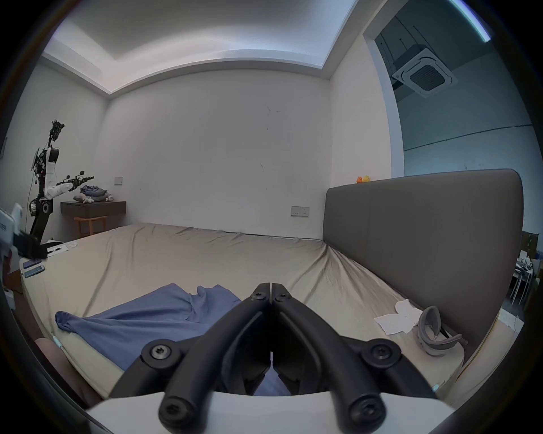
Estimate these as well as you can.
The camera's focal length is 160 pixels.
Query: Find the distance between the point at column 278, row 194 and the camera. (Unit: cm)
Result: 149.4 cm
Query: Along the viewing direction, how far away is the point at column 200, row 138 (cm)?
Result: 138.6 cm
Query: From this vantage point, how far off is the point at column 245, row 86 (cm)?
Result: 134.2 cm
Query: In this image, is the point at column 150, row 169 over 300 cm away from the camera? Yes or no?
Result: No
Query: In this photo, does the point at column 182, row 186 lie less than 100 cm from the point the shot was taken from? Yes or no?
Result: No
